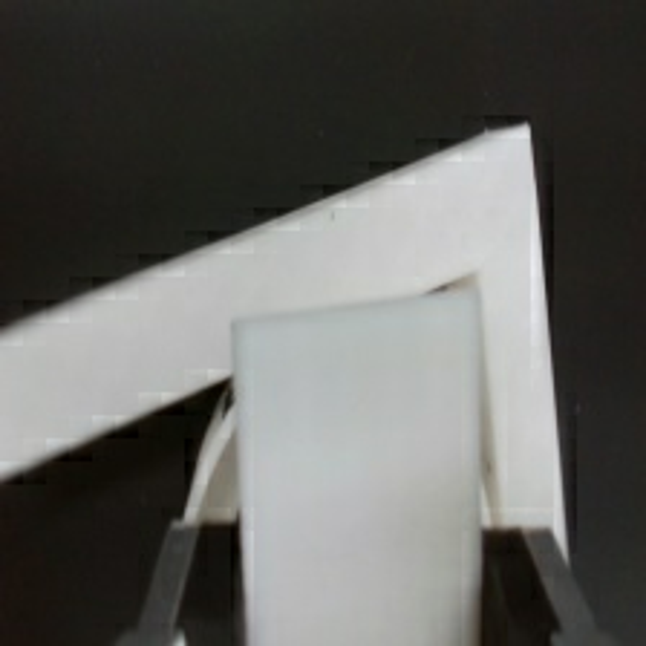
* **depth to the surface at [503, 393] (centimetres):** 13.9
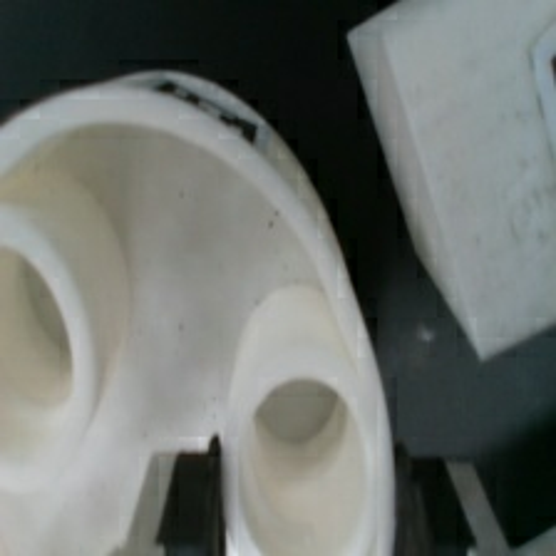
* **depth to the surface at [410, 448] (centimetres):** 11.1
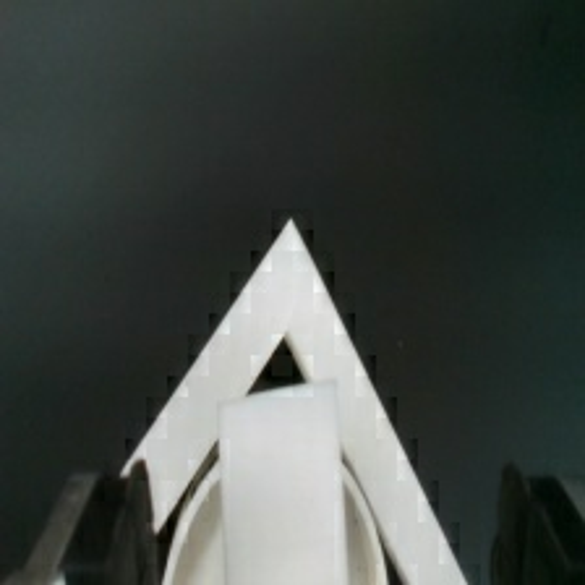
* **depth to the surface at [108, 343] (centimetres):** 19.8
